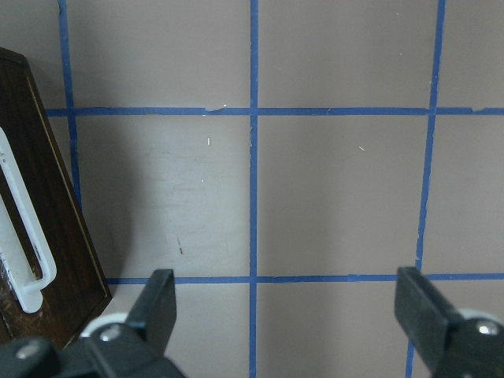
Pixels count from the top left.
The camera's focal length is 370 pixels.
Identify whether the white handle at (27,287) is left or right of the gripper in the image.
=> left
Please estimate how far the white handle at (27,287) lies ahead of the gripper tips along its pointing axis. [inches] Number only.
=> 6.6
